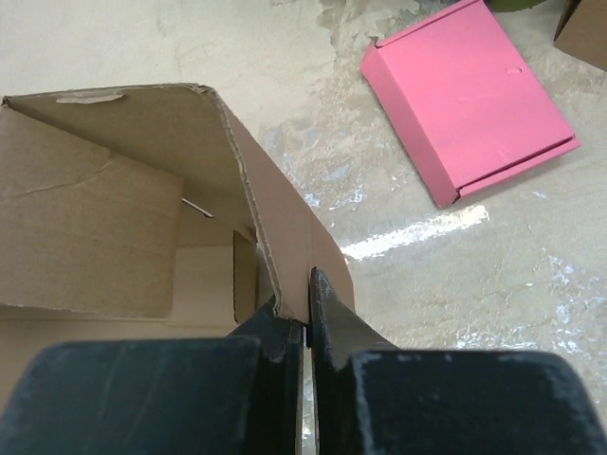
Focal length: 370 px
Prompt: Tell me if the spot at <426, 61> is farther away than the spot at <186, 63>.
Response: No

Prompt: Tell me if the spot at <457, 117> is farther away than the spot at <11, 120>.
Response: Yes

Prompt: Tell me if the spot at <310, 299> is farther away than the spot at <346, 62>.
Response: No

